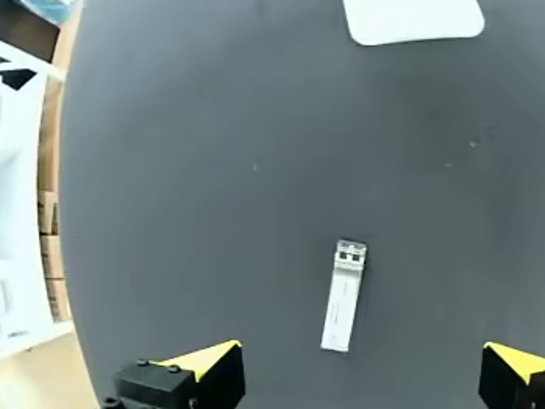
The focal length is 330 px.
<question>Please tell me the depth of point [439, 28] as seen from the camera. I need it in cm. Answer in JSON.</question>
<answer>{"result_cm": 15.2}</answer>
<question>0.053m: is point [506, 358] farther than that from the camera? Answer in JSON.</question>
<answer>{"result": true}</answer>
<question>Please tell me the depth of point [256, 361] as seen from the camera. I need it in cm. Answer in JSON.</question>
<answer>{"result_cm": 17.5}</answer>
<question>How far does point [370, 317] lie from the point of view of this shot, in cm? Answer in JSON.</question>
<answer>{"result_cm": 15.9}</answer>
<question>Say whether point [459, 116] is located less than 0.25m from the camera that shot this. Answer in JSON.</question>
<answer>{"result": true}</answer>
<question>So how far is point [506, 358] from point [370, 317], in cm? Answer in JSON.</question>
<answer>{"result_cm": 8.9}</answer>
